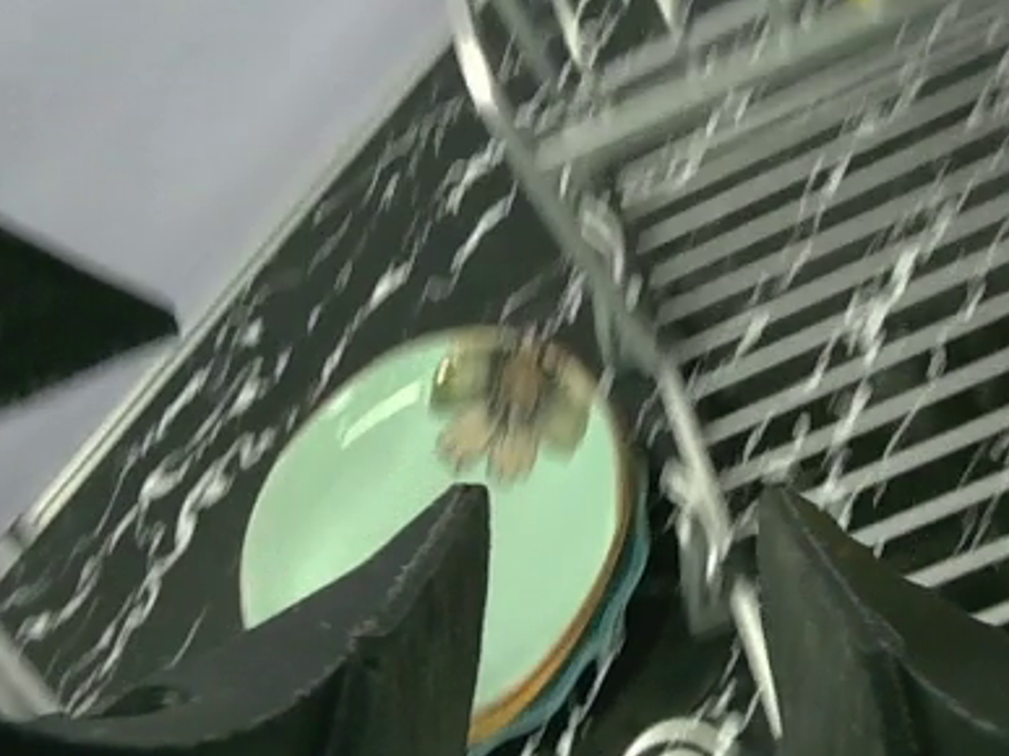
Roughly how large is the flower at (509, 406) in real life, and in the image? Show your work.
True size ≈ 6.8 cm
Opposite edges: (503, 481), (515, 343)
Apparent size = sqrt((515 - 503)^2 + (481 - 343)^2) = 139 px
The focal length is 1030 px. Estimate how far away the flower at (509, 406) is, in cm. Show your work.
Depth = focal length * true size / apparent size = 1030 * 6.8 / 139 = 50.4 cm
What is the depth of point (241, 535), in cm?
56.9
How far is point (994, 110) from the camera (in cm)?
52.5
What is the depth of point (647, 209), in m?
0.578
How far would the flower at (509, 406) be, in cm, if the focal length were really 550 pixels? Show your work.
Depth = focal length * true size / apparent size = 550 * 6.8 / 139 = 26.9 cm
